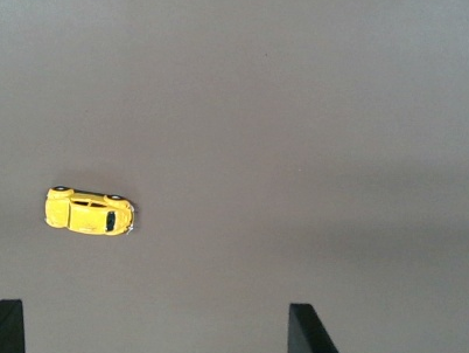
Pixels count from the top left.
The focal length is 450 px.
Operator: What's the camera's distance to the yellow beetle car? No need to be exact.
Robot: 52 centimeters
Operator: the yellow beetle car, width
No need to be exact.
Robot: 5 centimeters
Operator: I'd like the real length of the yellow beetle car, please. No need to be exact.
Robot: 11 centimeters
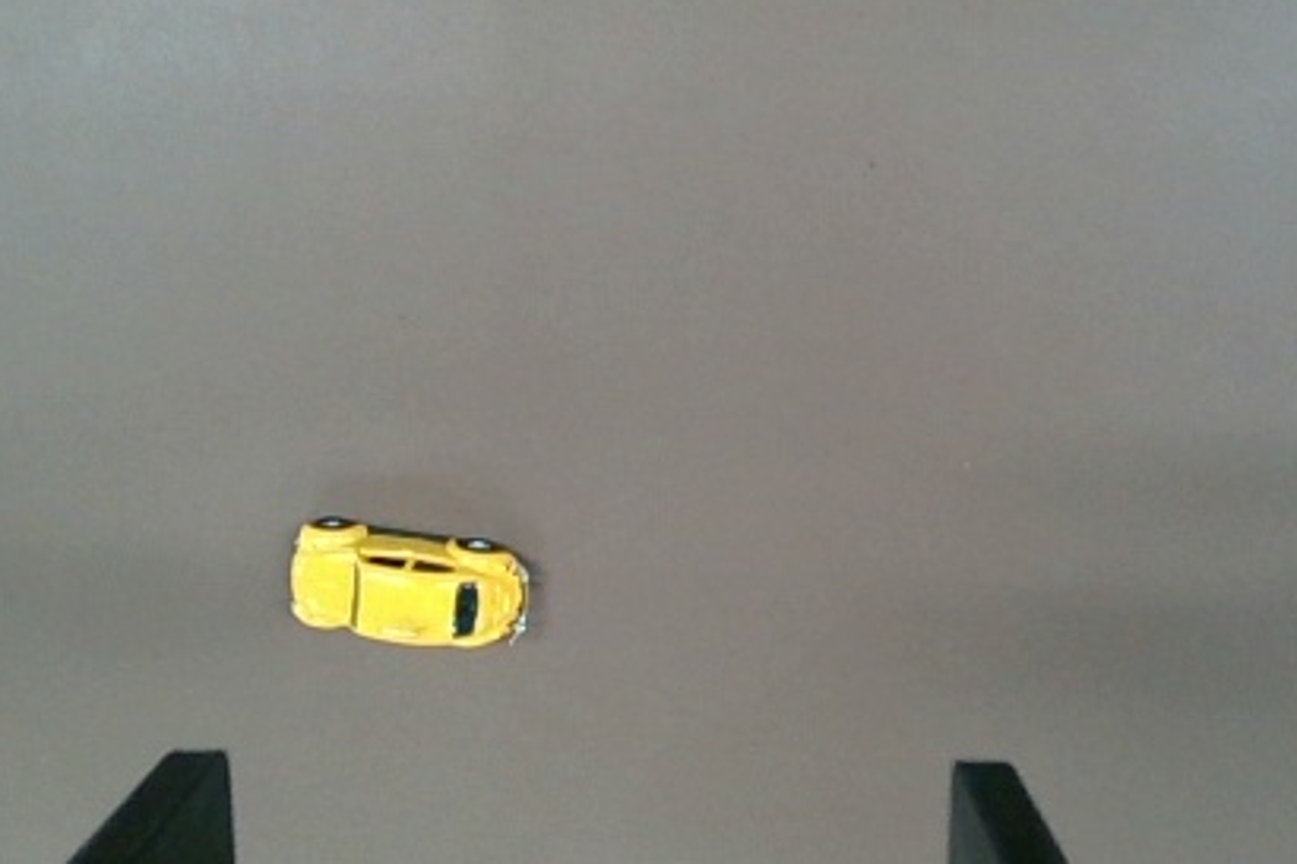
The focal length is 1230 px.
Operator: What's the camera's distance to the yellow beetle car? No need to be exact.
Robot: 53 centimeters
